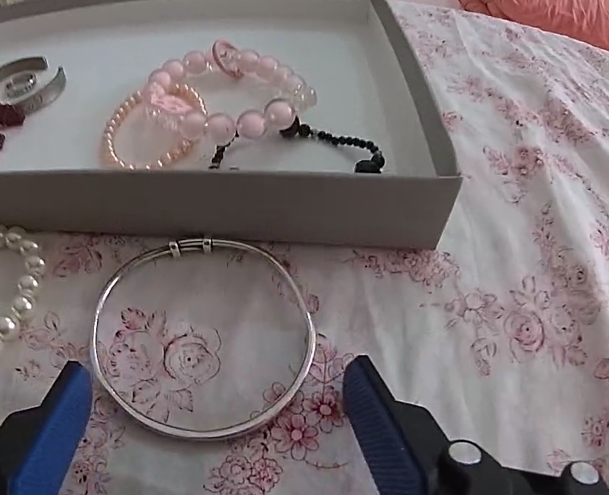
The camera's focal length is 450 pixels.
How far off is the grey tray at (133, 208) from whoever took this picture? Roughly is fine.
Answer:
I'd say 6 inches.
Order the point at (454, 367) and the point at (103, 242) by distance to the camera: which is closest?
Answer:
the point at (454, 367)
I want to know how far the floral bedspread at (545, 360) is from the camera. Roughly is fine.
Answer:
Its depth is about 5 inches.
